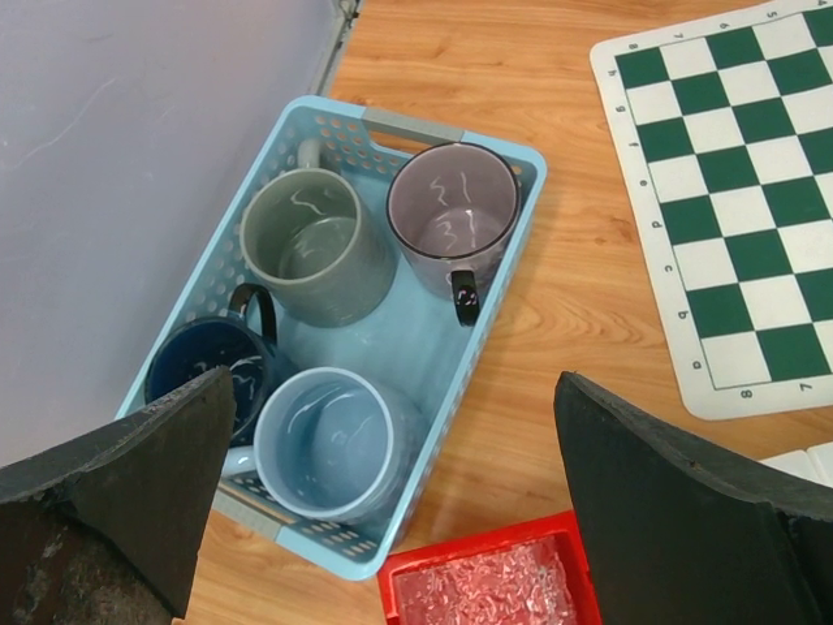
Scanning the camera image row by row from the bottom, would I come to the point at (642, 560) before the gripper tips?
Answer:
yes
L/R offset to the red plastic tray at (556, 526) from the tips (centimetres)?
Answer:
right 8.7 cm
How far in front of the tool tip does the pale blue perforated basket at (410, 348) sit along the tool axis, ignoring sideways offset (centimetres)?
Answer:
17.6 cm
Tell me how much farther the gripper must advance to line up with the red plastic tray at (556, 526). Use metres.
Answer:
0.023 m
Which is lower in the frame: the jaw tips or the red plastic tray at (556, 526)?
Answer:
the red plastic tray at (556, 526)
